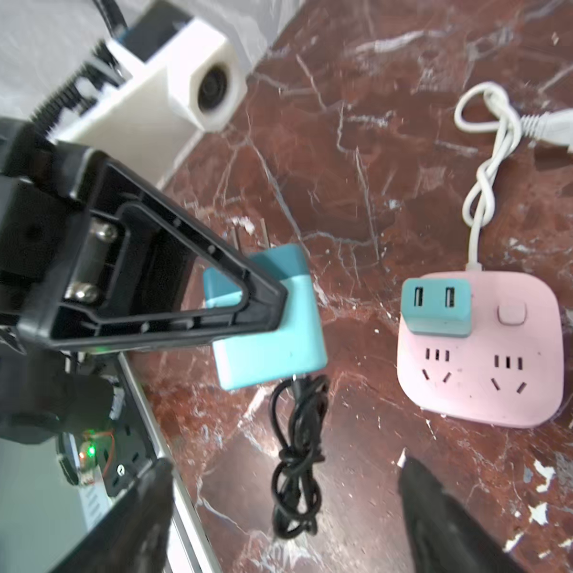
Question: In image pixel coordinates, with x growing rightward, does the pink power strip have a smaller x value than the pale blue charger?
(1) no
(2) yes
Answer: (1)

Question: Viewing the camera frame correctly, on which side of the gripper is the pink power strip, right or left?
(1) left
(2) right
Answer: (2)

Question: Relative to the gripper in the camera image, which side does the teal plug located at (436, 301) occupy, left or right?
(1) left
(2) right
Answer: (2)

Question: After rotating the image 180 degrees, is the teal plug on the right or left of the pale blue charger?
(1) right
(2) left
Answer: (2)

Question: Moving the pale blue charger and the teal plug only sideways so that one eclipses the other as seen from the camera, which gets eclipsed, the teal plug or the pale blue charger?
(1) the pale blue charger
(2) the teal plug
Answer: (2)

